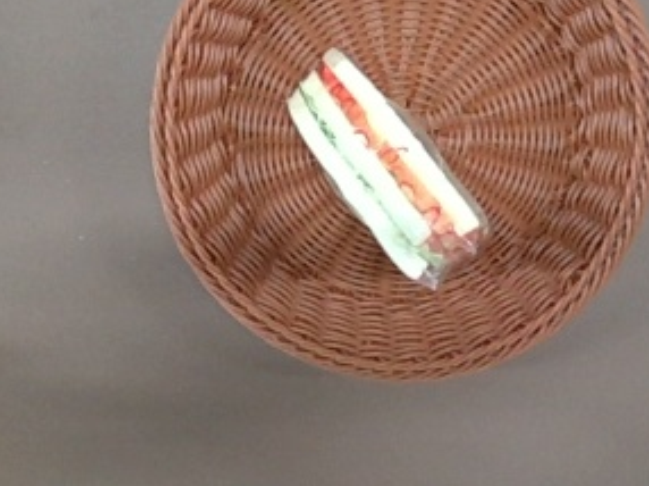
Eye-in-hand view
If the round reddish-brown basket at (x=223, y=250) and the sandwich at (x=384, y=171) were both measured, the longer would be the round reddish-brown basket.
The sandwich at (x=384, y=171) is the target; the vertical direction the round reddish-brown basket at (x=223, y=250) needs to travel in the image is up.
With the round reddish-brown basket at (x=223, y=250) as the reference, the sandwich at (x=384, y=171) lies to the right in the picture.
